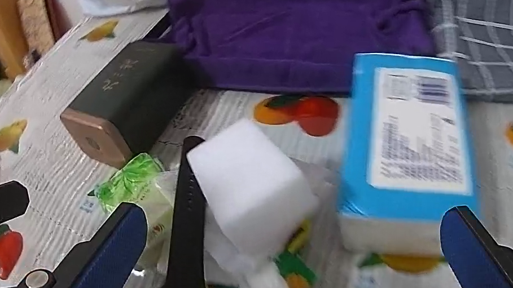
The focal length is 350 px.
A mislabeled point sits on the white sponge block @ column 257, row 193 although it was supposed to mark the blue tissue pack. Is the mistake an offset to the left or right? left
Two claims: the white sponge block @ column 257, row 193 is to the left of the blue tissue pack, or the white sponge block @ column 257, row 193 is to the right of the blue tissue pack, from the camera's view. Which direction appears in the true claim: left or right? left
